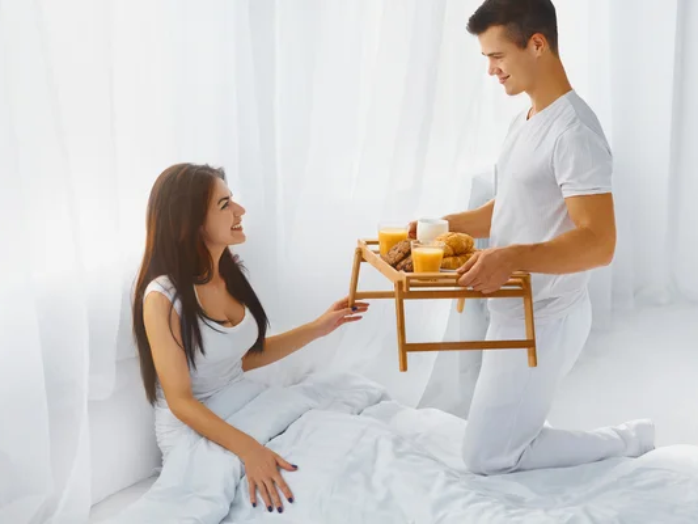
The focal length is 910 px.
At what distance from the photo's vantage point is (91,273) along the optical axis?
208cm

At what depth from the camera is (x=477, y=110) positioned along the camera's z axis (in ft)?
10.8

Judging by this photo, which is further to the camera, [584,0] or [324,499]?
[584,0]

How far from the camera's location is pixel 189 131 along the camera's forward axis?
7.34 ft

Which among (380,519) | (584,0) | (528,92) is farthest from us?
(584,0)

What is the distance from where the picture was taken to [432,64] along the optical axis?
288cm

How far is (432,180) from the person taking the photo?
3057 millimetres

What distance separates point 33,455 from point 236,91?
1007mm

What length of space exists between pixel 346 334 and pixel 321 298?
166 mm

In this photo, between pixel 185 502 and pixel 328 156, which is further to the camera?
pixel 328 156

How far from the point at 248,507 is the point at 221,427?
204 millimetres

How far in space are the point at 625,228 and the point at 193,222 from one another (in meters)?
2.75

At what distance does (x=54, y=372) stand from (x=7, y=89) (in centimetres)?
60

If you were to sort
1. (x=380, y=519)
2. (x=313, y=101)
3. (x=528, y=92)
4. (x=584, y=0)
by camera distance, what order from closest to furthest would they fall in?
1. (x=380, y=519)
2. (x=528, y=92)
3. (x=313, y=101)
4. (x=584, y=0)

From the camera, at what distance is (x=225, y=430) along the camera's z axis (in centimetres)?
203

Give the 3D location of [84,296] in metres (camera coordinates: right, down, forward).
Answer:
(-0.57, 0.08, 1.97)

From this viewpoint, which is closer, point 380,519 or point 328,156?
point 380,519

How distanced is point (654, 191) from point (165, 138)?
2.91m

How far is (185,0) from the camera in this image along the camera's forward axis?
2.17 meters

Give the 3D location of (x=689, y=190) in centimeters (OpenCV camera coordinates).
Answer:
(166, -35, 439)

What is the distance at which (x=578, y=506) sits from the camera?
1.85m

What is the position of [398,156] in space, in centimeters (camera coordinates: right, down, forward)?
(16, -33, 282)

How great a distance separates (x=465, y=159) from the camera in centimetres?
322
